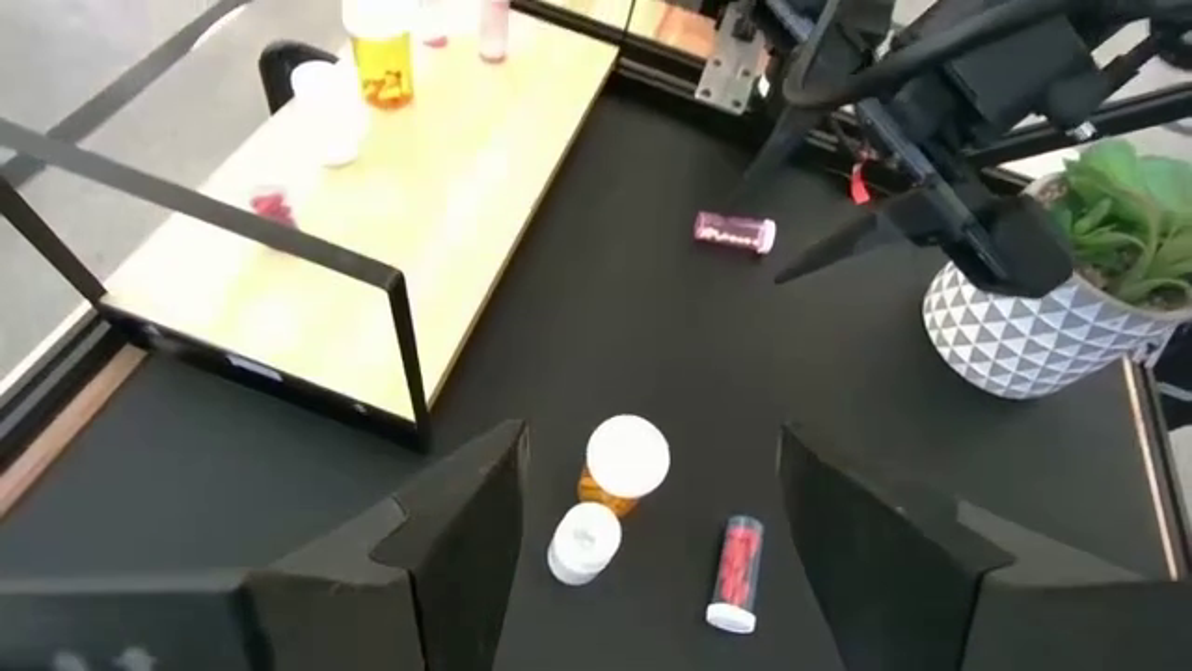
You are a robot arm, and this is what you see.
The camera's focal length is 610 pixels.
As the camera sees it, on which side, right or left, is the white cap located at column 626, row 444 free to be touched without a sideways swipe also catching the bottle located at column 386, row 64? Right
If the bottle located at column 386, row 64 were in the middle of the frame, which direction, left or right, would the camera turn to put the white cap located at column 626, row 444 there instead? Right
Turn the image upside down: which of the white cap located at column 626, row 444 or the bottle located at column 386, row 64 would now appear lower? The bottle
